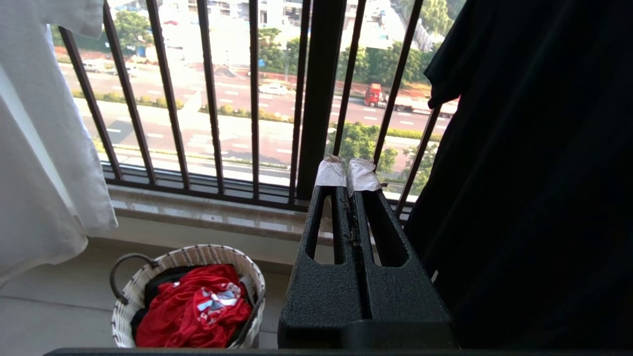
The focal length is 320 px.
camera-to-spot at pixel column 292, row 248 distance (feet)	4
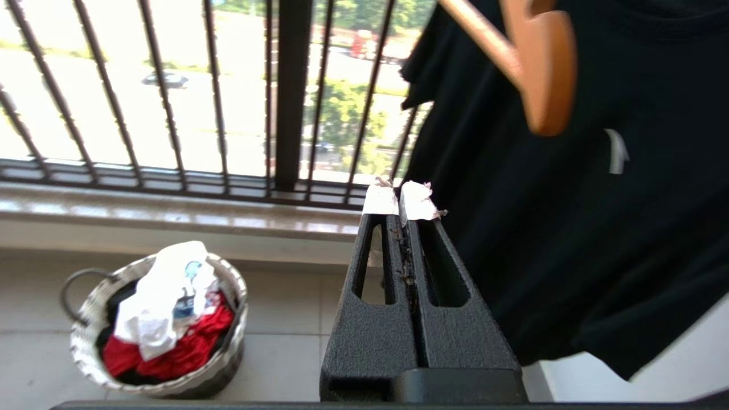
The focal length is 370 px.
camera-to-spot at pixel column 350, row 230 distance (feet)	4
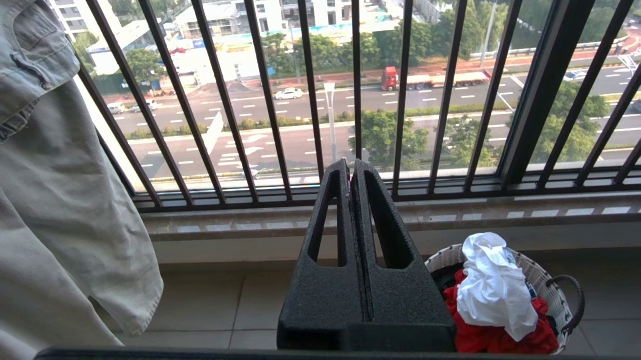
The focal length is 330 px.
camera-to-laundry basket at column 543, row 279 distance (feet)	3
